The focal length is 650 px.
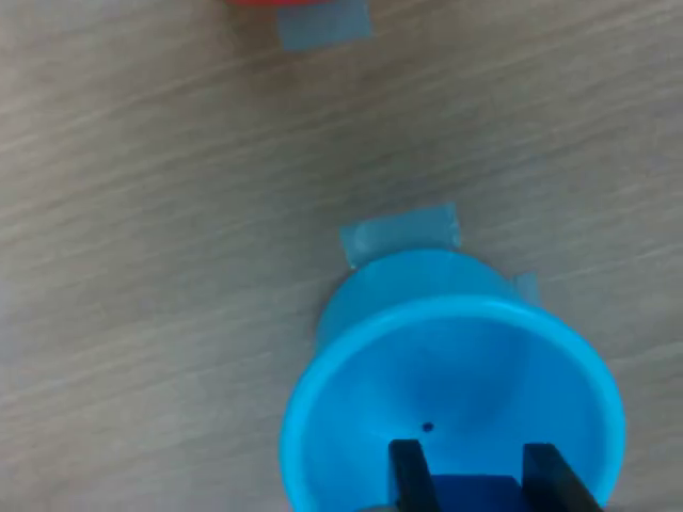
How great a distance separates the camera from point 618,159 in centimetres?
23.8

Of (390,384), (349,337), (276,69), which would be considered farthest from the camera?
(390,384)

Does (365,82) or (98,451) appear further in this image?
(98,451)

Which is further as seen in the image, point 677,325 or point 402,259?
point 677,325

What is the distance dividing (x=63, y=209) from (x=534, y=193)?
174 mm

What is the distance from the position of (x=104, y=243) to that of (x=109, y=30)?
76 mm

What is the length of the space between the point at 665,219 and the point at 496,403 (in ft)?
0.307

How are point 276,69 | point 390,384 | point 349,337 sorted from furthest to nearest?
point 390,384, point 276,69, point 349,337

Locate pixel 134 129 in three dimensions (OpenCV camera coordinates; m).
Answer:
(-0.073, -0.046, 0.234)

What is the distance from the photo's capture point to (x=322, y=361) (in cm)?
18.0

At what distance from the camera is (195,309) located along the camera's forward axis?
10.05 inches

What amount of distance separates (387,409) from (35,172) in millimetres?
160

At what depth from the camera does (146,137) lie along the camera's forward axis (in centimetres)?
23.5

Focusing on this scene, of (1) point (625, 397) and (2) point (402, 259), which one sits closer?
(2) point (402, 259)

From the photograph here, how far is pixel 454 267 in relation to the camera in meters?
0.220

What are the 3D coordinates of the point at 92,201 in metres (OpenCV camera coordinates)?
(-0.091, -0.021, 0.242)

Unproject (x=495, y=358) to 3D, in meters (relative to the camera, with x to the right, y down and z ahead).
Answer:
(0.060, 0.039, 0.252)

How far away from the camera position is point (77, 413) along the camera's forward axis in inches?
10.58

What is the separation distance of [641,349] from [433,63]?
14.0 cm

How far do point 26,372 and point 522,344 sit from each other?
0.638ft

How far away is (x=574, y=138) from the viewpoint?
0.236m

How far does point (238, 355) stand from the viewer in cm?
26.2

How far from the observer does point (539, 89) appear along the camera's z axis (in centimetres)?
23.0
